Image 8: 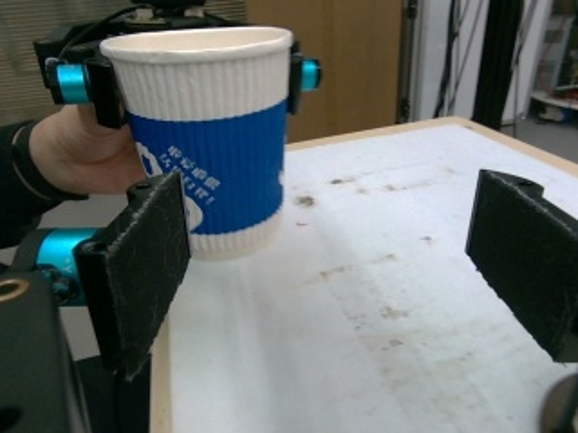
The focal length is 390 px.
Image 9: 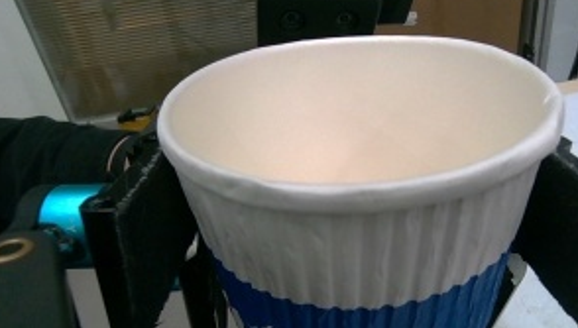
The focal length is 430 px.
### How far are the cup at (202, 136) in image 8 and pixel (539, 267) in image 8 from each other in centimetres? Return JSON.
{"estimate_cm": 11.2}

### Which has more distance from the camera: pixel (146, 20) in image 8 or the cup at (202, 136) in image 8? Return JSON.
{"estimate": "pixel (146, 20) in image 8"}

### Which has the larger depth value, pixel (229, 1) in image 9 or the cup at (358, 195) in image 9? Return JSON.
{"estimate": "pixel (229, 1) in image 9"}

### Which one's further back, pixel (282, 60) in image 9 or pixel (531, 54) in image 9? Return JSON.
{"estimate": "pixel (531, 54) in image 9"}

